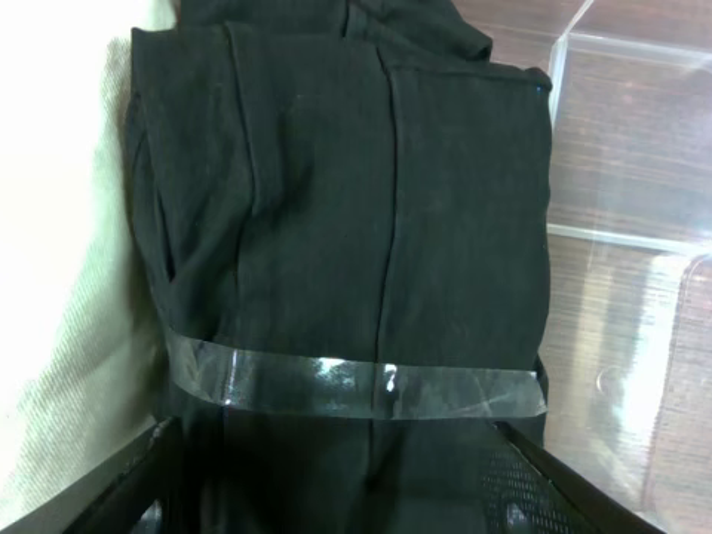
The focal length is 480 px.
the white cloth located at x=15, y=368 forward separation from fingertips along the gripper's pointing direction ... 0.6in
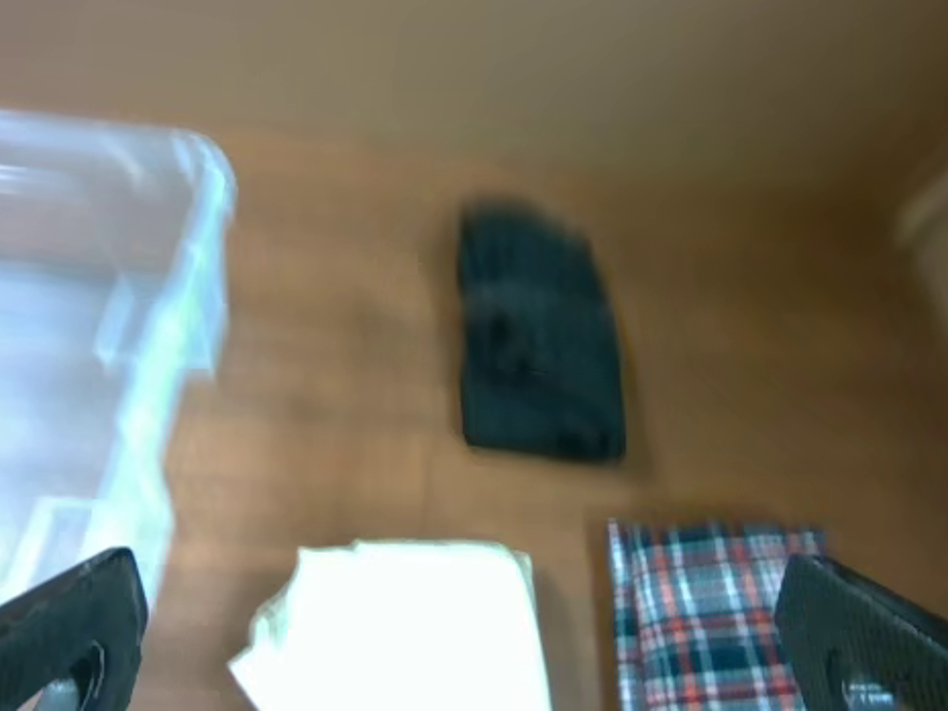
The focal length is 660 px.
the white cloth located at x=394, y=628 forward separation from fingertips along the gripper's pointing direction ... 6.7in
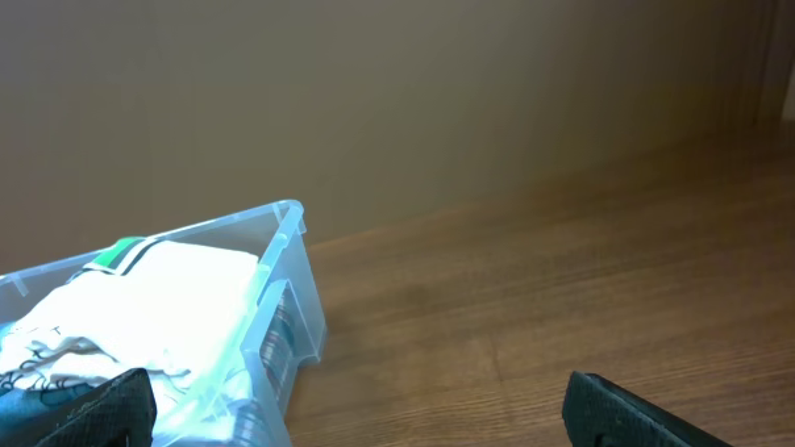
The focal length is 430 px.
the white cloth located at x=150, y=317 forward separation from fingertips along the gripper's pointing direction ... 6.4in
